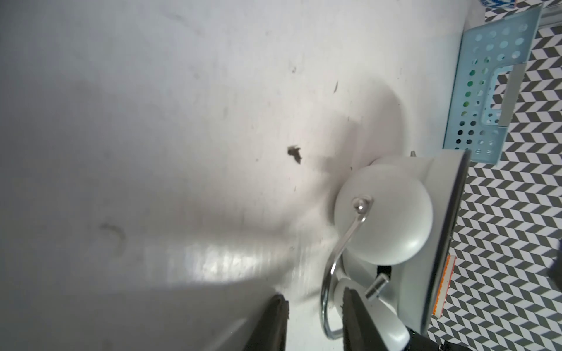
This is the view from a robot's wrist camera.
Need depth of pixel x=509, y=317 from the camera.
I'd estimate 52.5 cm.
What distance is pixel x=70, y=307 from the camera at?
It's roughly 4.6 cm from the lens.
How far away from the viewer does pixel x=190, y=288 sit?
Its depth is about 6.6 cm.
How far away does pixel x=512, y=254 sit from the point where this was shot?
I'd estimate 51.7 cm.
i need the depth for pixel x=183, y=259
6.3 cm or so.
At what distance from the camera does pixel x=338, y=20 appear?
Maybe 9.3 cm.
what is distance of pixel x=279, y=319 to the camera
Around 7.9 cm.
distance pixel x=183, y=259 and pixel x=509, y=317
I'd say 84.5 cm.
